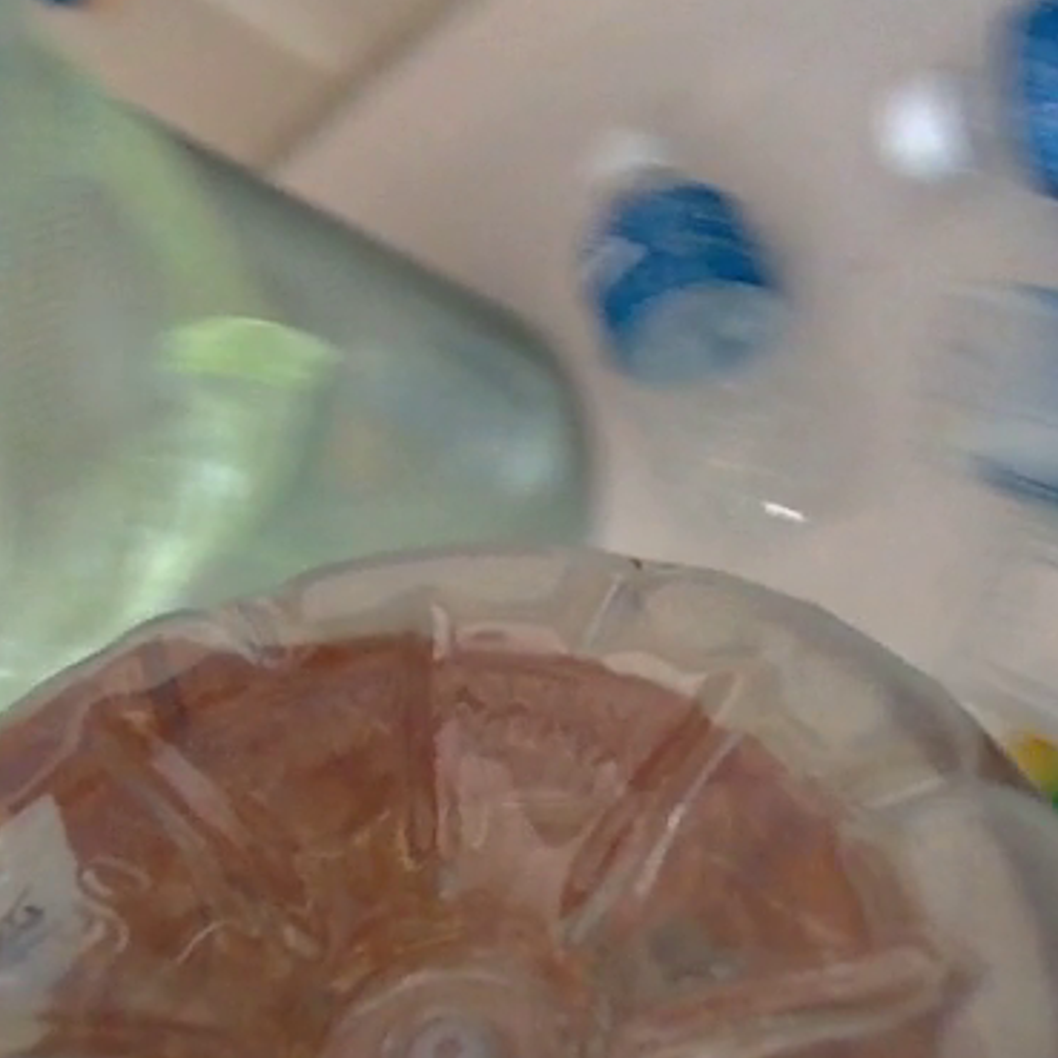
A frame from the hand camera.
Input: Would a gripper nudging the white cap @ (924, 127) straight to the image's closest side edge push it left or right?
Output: Right
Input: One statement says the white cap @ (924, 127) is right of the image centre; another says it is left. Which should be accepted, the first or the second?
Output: The first
